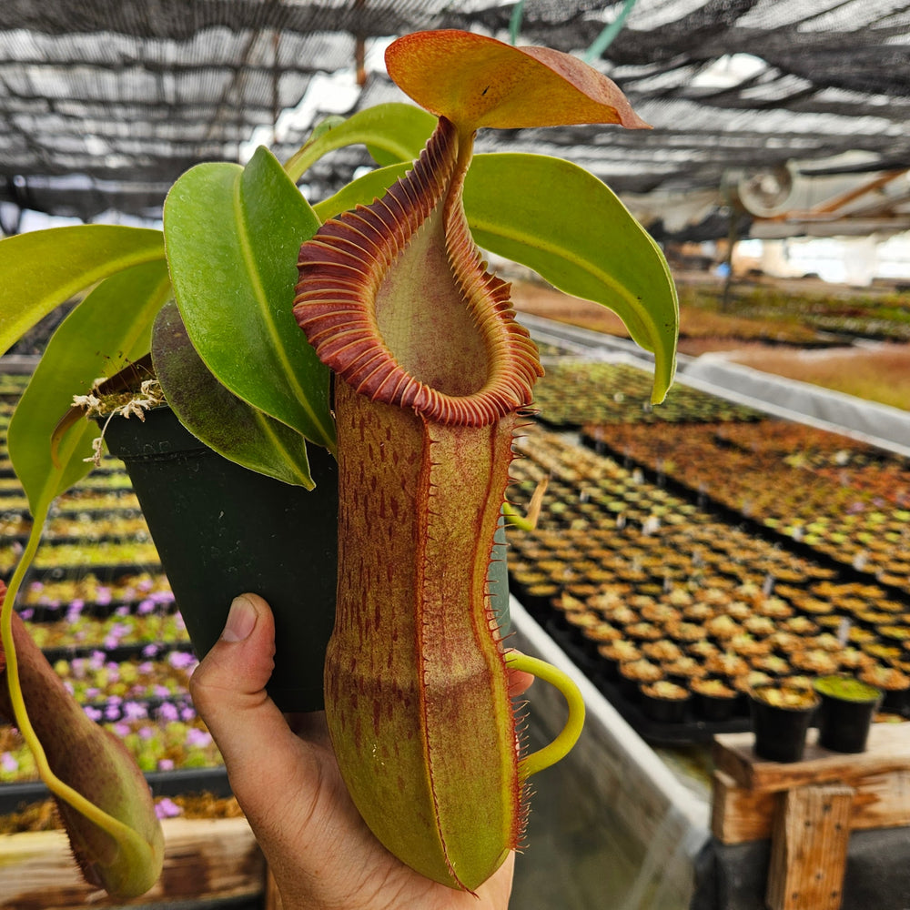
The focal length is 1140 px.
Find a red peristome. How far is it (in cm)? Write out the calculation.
Position in the image: (362, 278)
Edges: (365, 207), (477, 425)
Apparent size = √((477 − 365)² + (425 − 207)²) = 245 px
Real size ≈ 7.5 cm
Distance = focal length × real size ÷ apparent size = 1140 × 7.5 ÷ 245 = 34.9 cm
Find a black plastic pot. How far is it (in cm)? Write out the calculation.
Position in the image: (238, 541)
Edges: (135, 419), (320, 705)
Apparent size = √((320 − 135)² + (705 − 419)²) = 341 px
Real size ≈ 12.2 cm
Distance = focal length × real size ÷ apparent size = 1140 × 12.2 ÷ 341 = 40.8 cm
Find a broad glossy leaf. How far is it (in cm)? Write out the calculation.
Position in the image: (561, 240)
Edges: (381, 169), (676, 303)
Apparent size = √((676 − 381)² + (303 − 169)²) = 324 px
Real size ≈ 11.6 cm
Distance = focal length × real size ÷ apparent size = 1140 × 11.6 ÷ 324 = 40.8 cm
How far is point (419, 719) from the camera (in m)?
0.35
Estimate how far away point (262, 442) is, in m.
0.37
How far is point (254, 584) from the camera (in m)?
0.41
